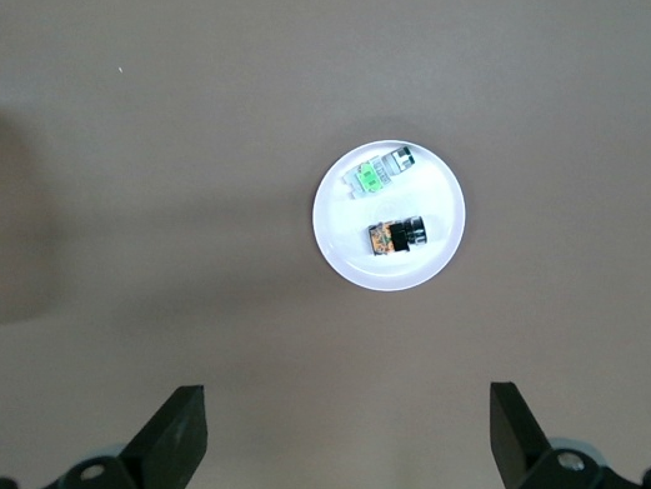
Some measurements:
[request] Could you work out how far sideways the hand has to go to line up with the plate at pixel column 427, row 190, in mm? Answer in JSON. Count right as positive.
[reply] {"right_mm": 75}
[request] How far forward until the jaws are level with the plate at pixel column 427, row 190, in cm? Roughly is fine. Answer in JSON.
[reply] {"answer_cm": 44}
